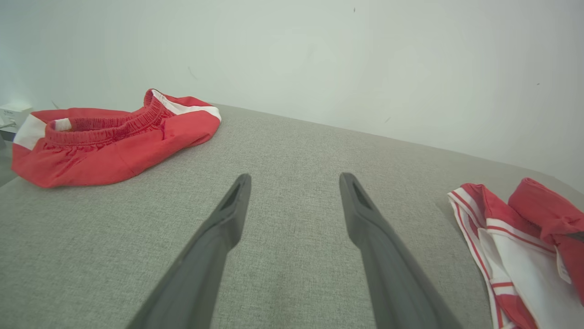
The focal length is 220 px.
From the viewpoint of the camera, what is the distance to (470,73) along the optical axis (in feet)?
1.892

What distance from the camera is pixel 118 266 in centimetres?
17.4

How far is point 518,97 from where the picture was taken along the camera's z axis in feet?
1.959

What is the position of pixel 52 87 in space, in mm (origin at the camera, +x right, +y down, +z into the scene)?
(-765, -276, 645)

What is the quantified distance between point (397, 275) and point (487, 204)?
255 millimetres

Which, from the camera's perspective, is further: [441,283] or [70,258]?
[441,283]

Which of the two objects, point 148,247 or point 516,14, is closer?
point 148,247

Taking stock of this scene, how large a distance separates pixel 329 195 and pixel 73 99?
2.916 ft

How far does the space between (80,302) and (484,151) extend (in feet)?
3.133

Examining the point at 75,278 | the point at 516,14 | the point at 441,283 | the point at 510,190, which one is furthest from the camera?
the point at 516,14

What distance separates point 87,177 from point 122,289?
13.5 centimetres

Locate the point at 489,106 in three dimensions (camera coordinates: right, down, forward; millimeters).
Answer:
(572, -199, 616)

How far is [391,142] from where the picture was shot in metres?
0.465

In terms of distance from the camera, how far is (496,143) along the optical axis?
66.9 cm

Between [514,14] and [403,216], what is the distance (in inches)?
25.87

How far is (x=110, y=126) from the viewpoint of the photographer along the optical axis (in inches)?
10.90

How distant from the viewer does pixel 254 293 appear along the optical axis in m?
0.177

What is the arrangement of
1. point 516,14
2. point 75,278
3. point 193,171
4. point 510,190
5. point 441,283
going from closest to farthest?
point 75,278 → point 441,283 → point 193,171 → point 510,190 → point 516,14

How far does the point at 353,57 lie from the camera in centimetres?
57.4

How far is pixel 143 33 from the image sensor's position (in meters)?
0.565

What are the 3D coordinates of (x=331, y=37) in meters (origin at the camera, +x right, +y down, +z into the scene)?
(0.099, -0.351, 0.553)

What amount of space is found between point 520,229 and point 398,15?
53.8 cm

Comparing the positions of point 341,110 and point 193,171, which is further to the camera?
point 341,110
